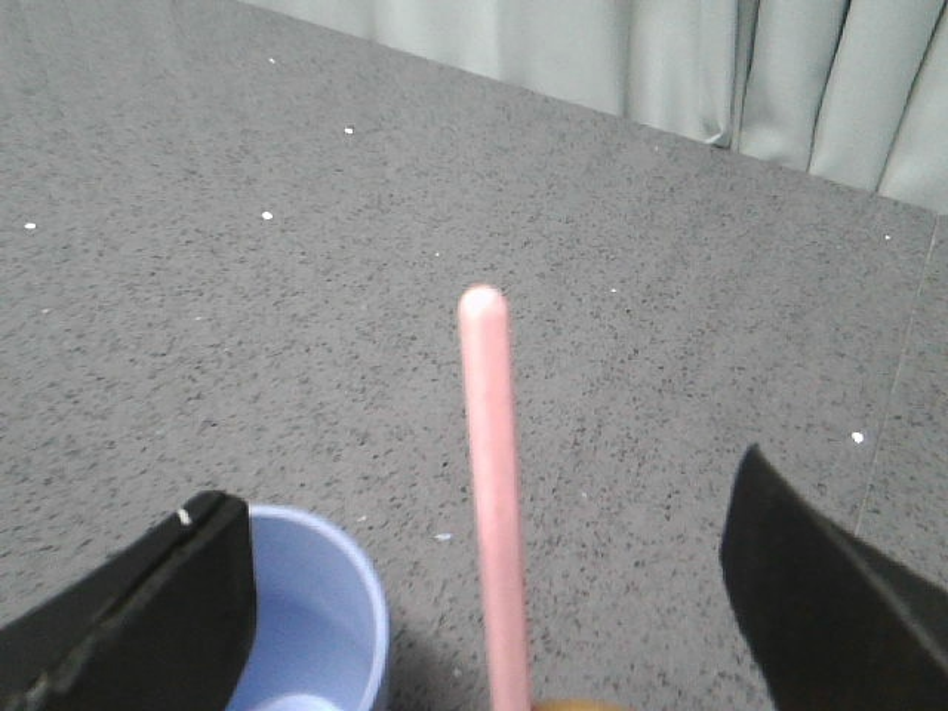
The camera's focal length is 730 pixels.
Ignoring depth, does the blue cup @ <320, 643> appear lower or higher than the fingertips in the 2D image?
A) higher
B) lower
B
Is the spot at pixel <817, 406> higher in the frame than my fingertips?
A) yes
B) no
A
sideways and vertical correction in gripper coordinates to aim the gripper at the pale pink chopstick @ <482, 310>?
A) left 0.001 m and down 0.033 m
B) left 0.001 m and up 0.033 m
B
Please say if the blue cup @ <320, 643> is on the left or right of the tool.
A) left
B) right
A
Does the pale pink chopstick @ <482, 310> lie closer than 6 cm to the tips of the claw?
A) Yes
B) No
A
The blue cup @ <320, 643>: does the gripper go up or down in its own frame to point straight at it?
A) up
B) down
B
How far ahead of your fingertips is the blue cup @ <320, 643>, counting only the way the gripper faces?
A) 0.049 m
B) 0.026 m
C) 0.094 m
C
